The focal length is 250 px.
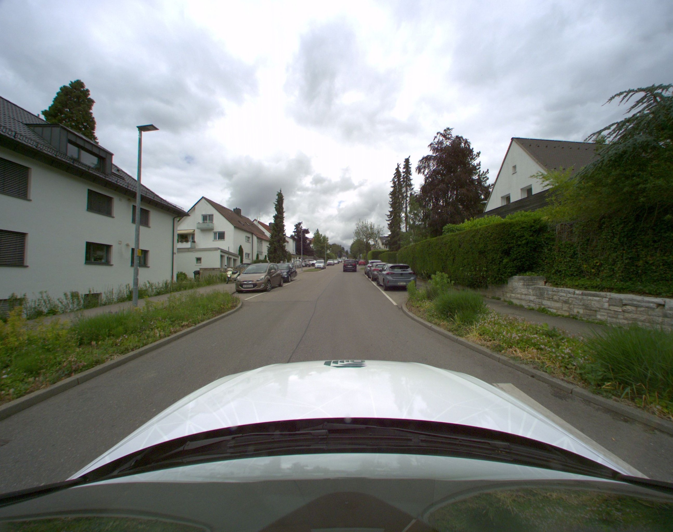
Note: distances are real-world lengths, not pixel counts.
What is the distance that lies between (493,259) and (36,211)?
19.0 meters

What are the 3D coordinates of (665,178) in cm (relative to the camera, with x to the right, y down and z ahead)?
(634, -166, 492)

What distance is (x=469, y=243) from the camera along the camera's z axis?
10556 mm

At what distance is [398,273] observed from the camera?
13.2 metres

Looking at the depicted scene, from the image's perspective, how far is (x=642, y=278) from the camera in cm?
598

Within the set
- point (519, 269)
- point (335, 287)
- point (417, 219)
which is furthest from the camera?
point (417, 219)

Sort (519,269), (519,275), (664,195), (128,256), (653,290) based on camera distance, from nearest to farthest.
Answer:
(653,290)
(664,195)
(519,275)
(519,269)
(128,256)

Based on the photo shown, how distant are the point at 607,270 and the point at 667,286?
1.13m

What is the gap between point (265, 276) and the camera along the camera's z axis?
13892 millimetres

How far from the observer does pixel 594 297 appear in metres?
6.07

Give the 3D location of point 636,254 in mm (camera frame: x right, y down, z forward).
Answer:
(7302, -255, 6233)

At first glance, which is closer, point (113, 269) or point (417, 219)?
point (113, 269)

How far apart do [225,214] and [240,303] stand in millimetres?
33654

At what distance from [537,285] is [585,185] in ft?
9.72

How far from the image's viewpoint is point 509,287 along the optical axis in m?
8.72

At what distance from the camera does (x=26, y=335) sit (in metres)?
4.13

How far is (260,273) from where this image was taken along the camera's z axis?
1398 cm

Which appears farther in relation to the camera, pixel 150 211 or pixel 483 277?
pixel 150 211

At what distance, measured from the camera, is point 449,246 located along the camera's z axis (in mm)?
12537

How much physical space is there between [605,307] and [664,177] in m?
2.84

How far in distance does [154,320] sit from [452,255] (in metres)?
11.7

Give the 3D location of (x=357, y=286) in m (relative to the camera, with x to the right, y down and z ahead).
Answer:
(0.96, 1.32, 15.14)

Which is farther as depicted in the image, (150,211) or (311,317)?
(150,211)
